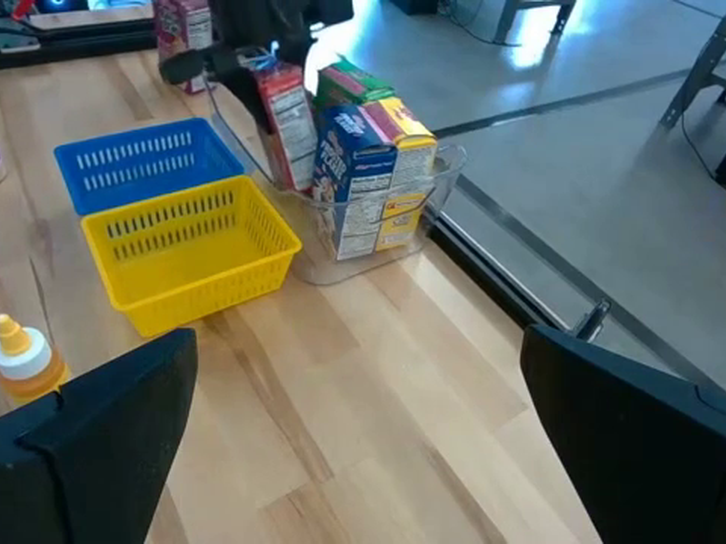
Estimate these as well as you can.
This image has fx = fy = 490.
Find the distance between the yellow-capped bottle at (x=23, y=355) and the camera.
Approx. 255 mm.
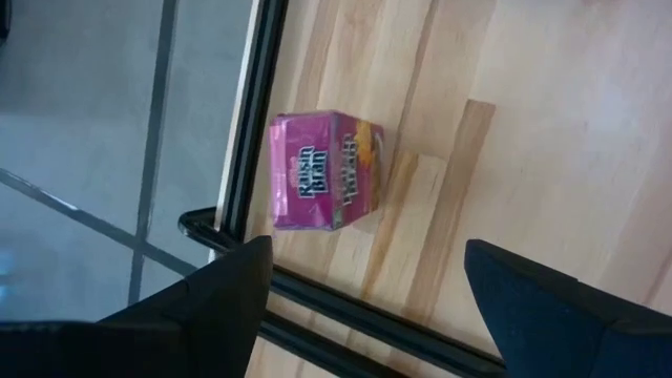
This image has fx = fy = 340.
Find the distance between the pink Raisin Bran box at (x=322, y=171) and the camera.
Approx. 195 mm.
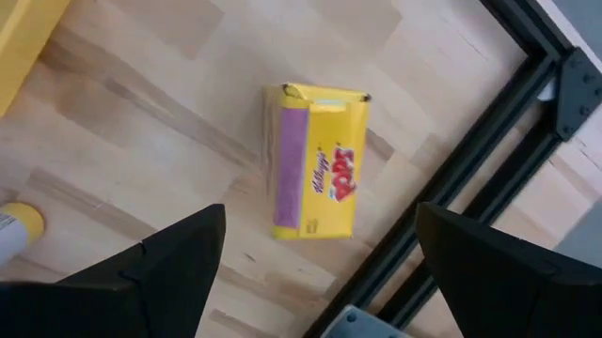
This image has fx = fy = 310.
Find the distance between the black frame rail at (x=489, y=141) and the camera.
Approx. 270 mm.
